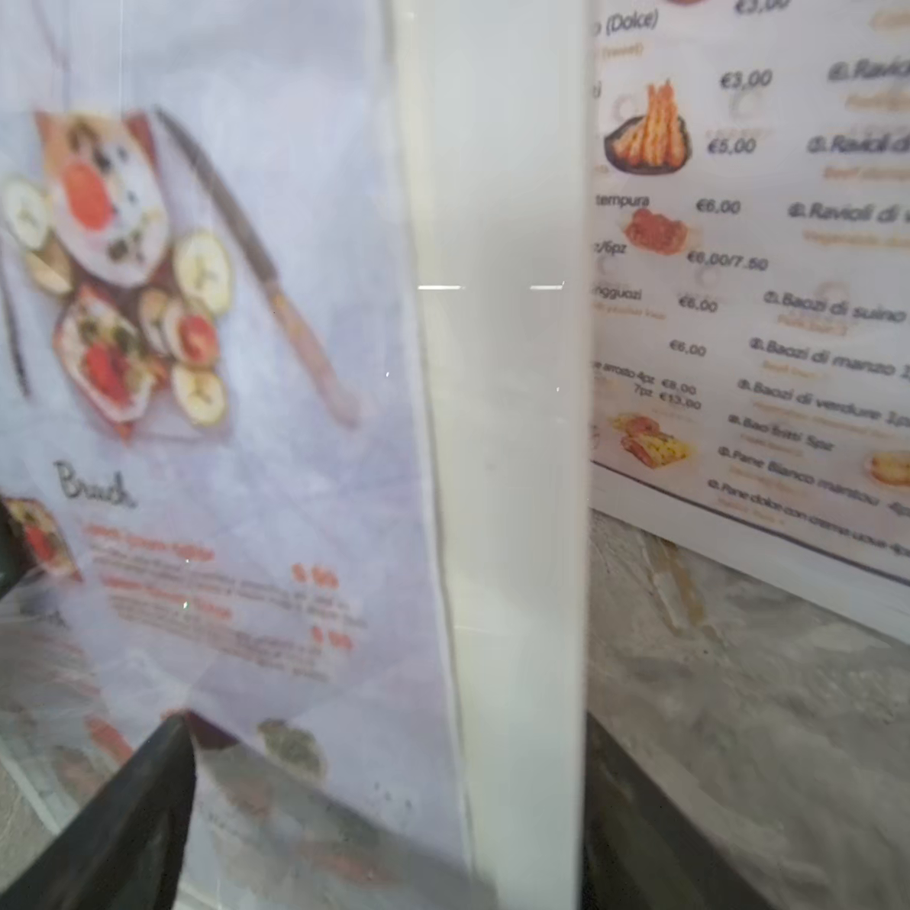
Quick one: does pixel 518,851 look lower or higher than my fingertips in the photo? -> lower
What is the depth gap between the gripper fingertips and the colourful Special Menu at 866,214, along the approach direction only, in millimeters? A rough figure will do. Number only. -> 58
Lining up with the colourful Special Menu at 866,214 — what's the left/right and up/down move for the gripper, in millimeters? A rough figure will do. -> 104 right; 81 up
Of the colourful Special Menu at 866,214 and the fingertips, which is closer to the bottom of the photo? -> the fingertips
